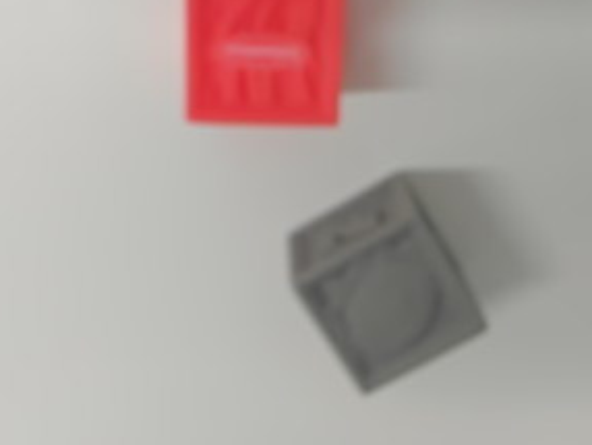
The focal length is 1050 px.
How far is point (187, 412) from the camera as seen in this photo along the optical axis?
458 mm

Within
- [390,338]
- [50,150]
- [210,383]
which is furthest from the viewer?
[210,383]

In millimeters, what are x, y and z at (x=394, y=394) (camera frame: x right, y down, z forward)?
(42, 74, 456)

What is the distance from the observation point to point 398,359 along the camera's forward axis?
39.1 cm

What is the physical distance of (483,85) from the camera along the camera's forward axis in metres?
0.413

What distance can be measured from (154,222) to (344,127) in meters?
0.087

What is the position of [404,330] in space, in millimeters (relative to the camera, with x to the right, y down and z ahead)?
(40, 39, 387)

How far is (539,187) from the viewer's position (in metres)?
0.427

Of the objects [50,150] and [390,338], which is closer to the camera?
[390,338]

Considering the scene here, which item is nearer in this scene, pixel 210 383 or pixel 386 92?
pixel 386 92

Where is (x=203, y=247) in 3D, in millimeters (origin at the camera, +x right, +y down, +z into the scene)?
(-38, 10, 434)

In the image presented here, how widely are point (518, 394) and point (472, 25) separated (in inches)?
6.32

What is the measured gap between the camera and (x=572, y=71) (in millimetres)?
412

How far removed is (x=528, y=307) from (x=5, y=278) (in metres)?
0.219

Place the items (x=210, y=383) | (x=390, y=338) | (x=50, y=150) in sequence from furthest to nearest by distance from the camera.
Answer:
(x=210, y=383) → (x=50, y=150) → (x=390, y=338)

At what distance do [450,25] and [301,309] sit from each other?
0.132 metres

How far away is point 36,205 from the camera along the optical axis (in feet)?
1.400

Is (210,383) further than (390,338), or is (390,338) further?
(210,383)

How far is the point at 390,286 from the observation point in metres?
0.383

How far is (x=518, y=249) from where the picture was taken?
0.436 meters

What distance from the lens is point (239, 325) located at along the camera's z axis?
1.460 ft

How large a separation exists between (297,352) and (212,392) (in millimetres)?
41
